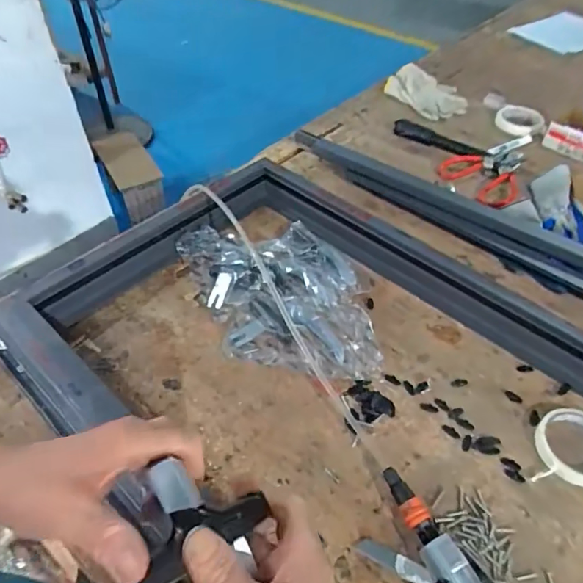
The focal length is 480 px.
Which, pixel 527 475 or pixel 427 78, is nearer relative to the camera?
pixel 527 475

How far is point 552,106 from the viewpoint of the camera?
1.231 m

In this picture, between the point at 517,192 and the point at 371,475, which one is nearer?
the point at 371,475

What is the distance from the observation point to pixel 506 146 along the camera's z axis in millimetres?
1000

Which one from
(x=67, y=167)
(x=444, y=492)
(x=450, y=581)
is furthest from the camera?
(x=67, y=167)

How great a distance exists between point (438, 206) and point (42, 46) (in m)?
1.278

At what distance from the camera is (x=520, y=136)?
3.389 ft

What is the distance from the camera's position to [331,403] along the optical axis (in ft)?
2.036

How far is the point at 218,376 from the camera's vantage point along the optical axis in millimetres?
656

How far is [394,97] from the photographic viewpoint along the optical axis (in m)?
1.163

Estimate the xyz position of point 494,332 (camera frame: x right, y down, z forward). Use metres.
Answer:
(0.293, 0.060, 0.695)

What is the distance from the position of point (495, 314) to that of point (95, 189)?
141.8 cm

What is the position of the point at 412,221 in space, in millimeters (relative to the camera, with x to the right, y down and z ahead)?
(219, -127, 874)

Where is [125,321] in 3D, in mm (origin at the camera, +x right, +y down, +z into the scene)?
(-249, 46, 723)

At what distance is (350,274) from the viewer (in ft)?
2.398

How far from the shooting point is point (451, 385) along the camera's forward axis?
63.8cm

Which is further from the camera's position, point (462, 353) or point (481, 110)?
point (481, 110)

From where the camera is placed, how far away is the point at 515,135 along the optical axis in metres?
1.058

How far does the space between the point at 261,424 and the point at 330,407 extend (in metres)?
0.089

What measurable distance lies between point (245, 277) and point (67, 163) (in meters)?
1.160

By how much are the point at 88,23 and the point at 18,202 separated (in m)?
1.137

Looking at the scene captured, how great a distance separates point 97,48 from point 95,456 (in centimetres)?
249.6

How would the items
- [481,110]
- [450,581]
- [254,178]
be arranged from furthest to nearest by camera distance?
1. [481,110]
2. [254,178]
3. [450,581]
